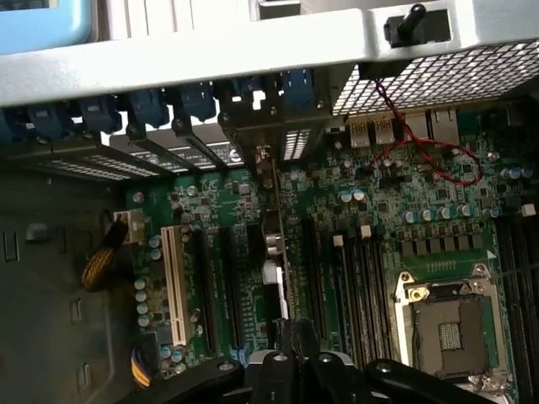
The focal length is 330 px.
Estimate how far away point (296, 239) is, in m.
0.251
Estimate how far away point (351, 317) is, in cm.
24.6
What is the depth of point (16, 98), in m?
0.102
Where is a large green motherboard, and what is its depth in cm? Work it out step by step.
Position in the image: (392, 246)
Endpoints: (146, 232), (509, 257)
Size in pixels = √((509 − 146)² + (257 − 232)²) = 364 px
True size ≈ 27.4 cm
Depth = focal length × true size / size in pixels = 330 × 27.4 / 364 = 24.8 cm
